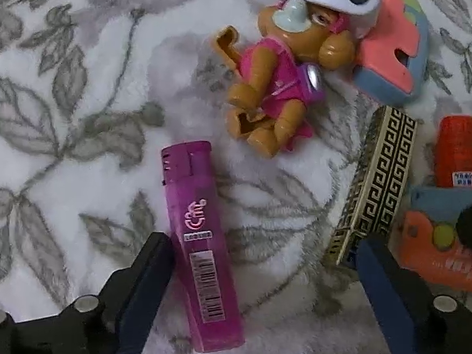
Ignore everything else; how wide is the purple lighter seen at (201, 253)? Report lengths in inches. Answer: about 0.8 inches
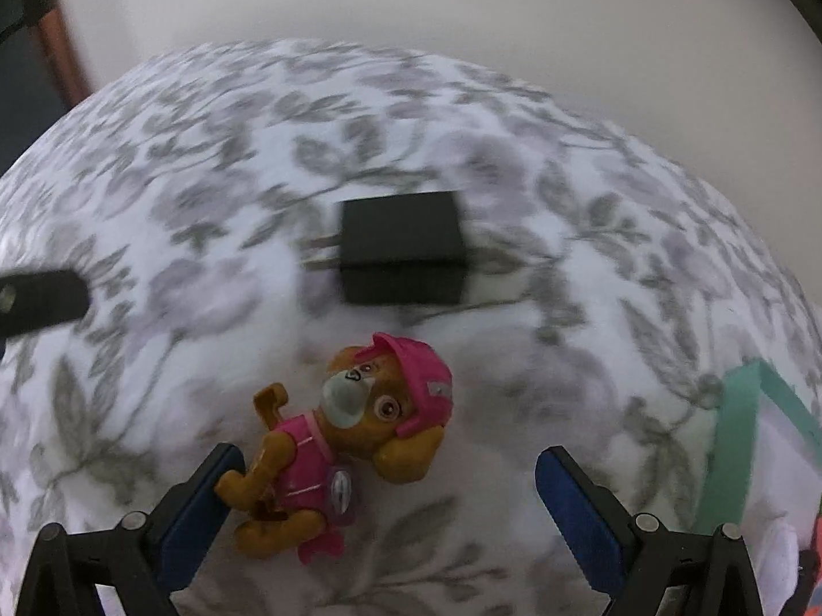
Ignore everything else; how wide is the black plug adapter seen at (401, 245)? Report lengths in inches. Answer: about 1.9 inches
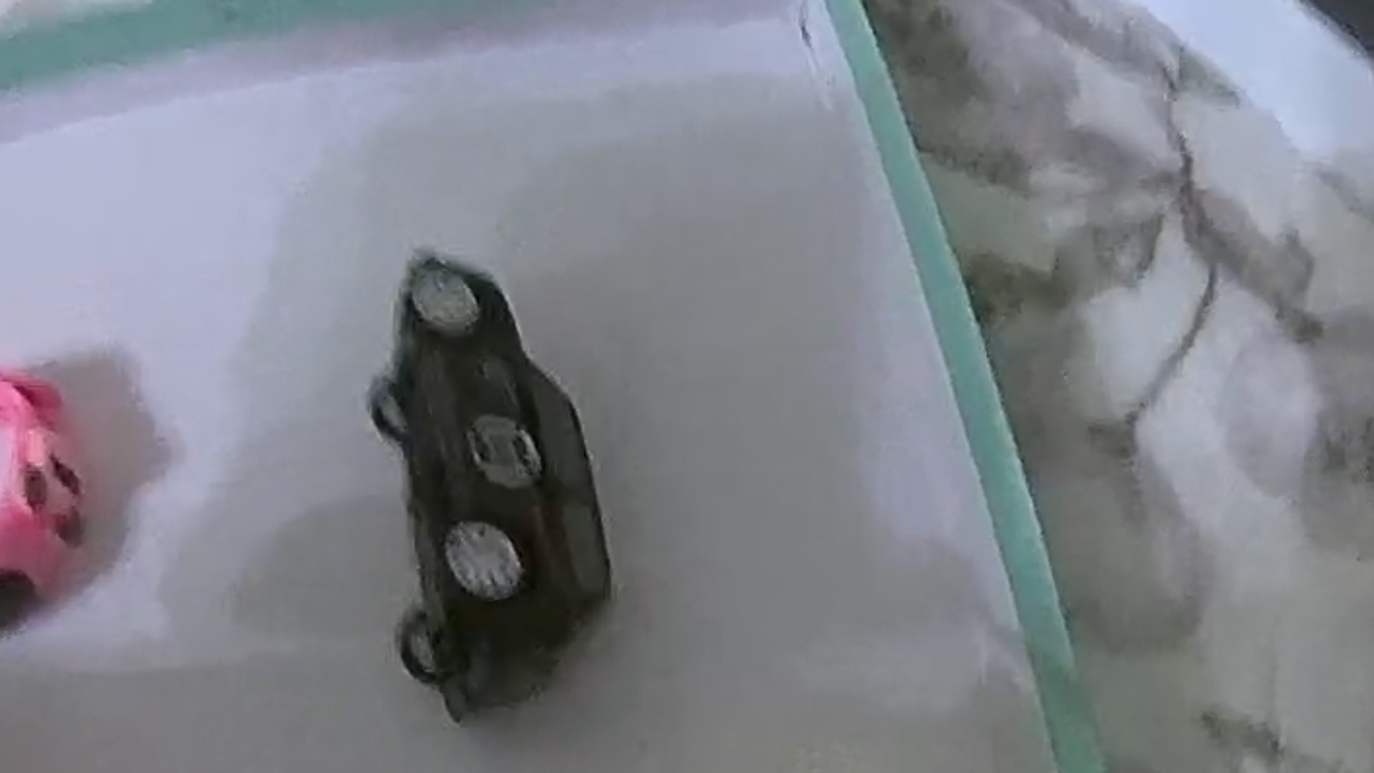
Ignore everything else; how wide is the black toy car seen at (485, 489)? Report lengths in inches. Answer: about 1.1 inches
